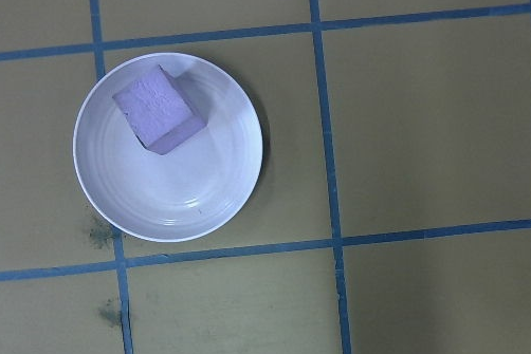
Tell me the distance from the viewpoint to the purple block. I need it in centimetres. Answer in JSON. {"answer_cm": 47.6}
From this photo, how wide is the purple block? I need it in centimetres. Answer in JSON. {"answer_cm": 5.9}
